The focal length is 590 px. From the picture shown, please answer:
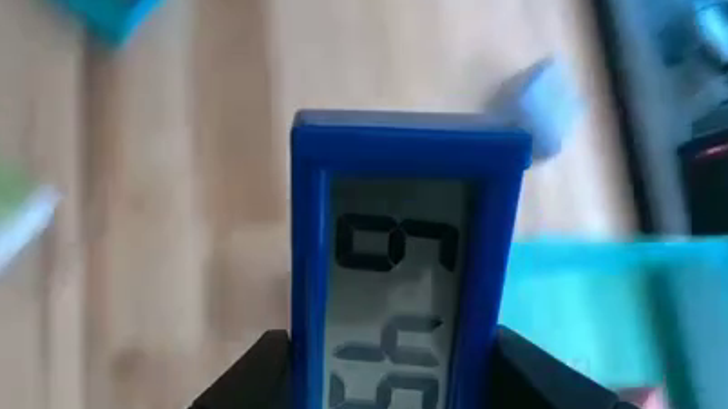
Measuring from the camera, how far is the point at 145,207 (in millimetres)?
221

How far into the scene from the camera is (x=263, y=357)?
8.8cm

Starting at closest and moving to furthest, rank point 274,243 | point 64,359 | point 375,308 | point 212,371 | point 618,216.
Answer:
point 375,308
point 64,359
point 212,371
point 274,243
point 618,216

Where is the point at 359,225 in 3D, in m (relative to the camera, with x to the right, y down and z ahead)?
(-0.001, 0.003, 0.088)

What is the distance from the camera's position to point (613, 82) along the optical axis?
0.508m

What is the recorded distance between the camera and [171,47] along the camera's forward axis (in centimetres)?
24.8

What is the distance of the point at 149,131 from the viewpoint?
231 millimetres

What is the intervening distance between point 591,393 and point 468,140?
3.8 centimetres

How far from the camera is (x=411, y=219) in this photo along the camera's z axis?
8.8cm

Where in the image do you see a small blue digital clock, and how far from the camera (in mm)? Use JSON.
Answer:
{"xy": [408, 286], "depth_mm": 91}

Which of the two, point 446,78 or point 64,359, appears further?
point 446,78

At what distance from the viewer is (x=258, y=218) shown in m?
0.252

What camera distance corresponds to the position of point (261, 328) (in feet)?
0.783

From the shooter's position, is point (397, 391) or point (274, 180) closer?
point (397, 391)

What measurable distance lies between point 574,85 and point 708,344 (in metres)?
0.216

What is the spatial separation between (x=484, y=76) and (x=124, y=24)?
0.241m

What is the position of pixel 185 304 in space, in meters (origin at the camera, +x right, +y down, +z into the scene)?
(-0.069, 0.039, 0.221)

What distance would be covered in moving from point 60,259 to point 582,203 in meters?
0.352
